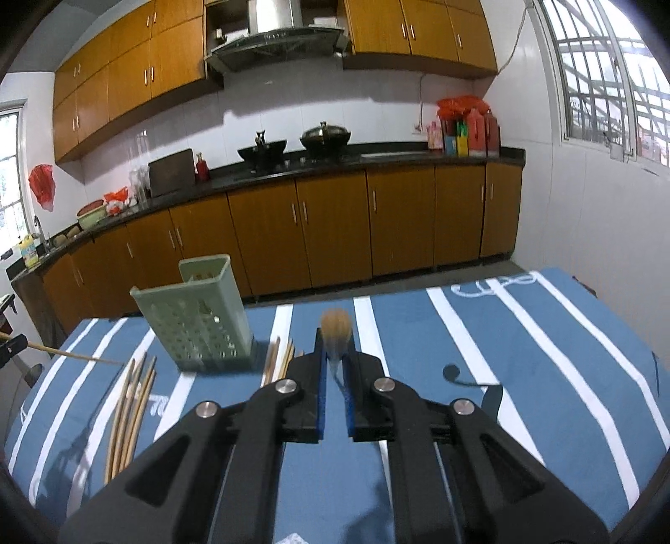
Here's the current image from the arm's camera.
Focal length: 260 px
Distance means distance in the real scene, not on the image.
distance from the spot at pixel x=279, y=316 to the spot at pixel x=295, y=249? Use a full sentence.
The Euclidean distance from the spot at pixel x=279, y=316 to the spot at pixel x=295, y=249 measures 1065 millimeters.
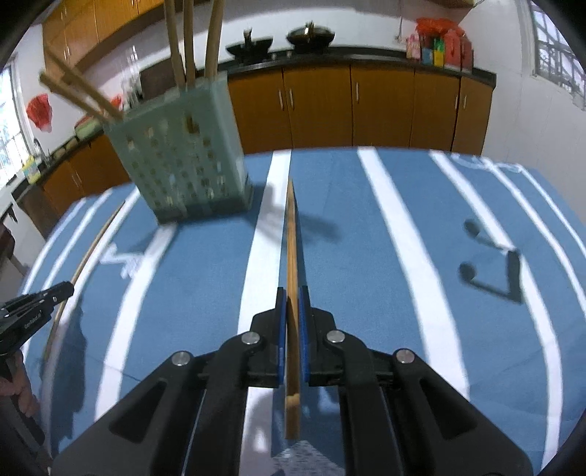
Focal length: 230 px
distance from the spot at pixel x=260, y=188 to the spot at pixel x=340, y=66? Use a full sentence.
The Euclidean distance from the spot at pixel x=260, y=188 to the spot at pixel x=340, y=66 measures 1149 millimeters.
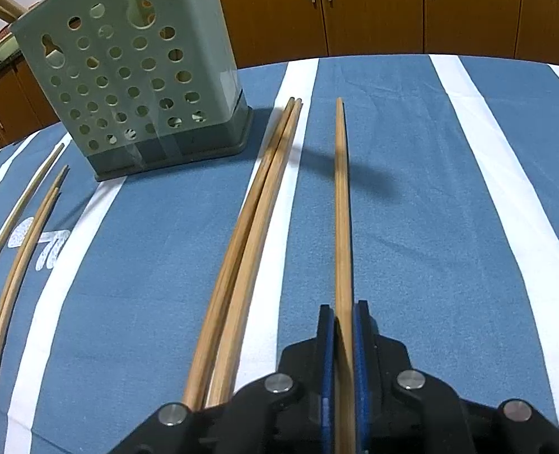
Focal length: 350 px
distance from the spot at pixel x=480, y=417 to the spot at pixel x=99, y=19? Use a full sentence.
The Euclidean distance from the spot at pixel x=480, y=417 to the spot at pixel x=99, y=19 measures 231 millimeters.
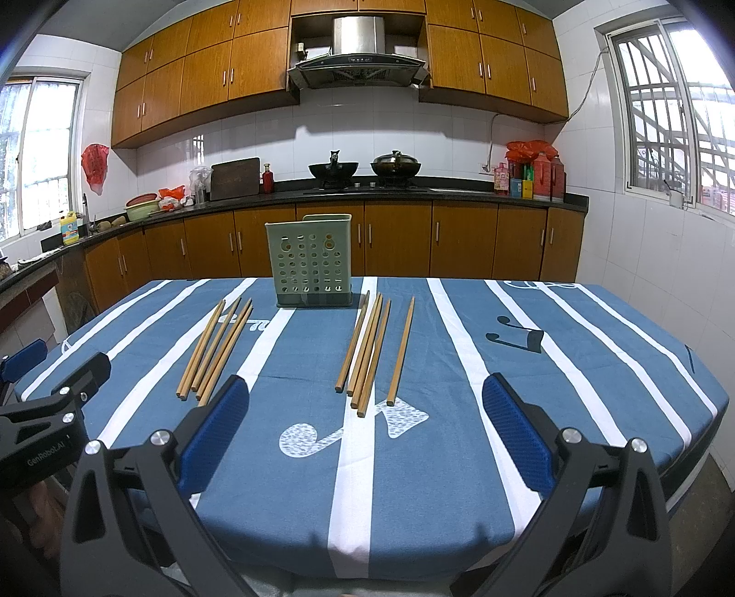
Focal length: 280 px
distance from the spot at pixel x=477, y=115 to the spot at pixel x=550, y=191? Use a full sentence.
The Euclidean distance from the spot at pixel x=477, y=115 to the spot at pixel x=550, y=191 measures 802 millimeters.
